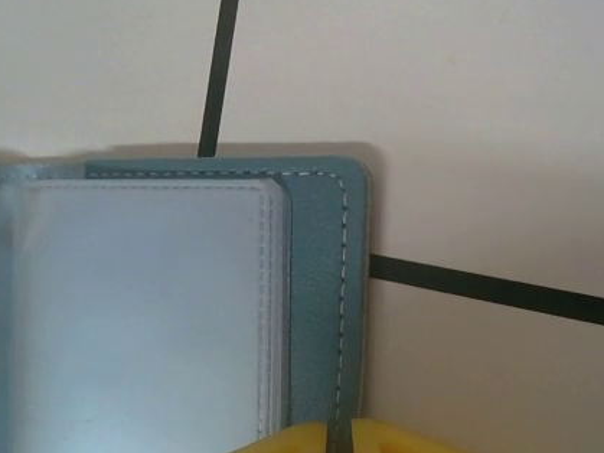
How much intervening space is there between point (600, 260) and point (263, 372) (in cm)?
5.5

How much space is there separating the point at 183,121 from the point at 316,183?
0.033 m

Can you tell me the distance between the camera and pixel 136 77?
11.7 cm

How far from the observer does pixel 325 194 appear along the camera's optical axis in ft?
0.308

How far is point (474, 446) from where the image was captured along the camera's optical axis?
0.088 metres

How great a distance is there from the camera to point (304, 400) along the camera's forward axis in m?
0.093

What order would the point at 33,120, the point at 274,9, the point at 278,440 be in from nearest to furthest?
the point at 278,440
the point at 274,9
the point at 33,120

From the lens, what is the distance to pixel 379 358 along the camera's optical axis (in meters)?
0.094

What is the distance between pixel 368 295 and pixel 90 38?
80mm

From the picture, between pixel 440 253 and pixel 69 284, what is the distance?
0.069m

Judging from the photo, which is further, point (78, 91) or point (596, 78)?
point (78, 91)

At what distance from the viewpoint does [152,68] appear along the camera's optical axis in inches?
4.55

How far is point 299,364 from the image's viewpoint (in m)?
0.094

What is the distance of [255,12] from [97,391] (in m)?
0.076

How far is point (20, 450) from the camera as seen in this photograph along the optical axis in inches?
4.50

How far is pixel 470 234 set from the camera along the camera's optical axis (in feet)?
0.291

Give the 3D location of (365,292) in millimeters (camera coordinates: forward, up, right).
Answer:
(94, -11, 11)

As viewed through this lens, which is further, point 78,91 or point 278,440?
point 78,91

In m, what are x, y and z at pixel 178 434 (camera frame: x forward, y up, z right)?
(0.100, -0.037, -0.022)

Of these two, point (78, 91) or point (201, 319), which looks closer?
point (201, 319)

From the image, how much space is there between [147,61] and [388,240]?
0.201 feet

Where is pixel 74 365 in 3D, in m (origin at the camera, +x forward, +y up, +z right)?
(0.109, -0.026, -0.043)

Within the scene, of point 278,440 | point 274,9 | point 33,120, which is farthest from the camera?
point 33,120
